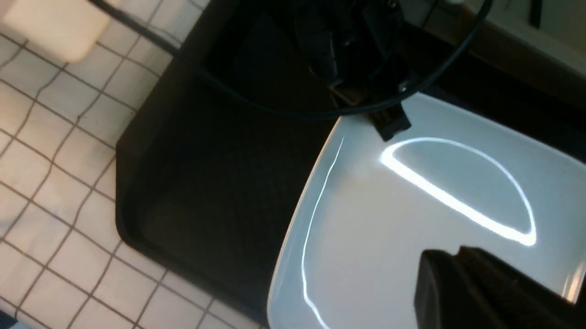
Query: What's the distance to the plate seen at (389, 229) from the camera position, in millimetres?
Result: 371 millimetres
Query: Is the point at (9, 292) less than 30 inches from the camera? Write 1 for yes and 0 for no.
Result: 1
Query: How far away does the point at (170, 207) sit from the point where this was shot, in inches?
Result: 14.8 inches
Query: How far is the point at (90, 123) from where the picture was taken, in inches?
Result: 15.4 inches
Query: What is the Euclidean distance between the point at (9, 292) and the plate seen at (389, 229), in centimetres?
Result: 34.0 centimetres
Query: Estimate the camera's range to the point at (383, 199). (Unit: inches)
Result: 14.8 inches
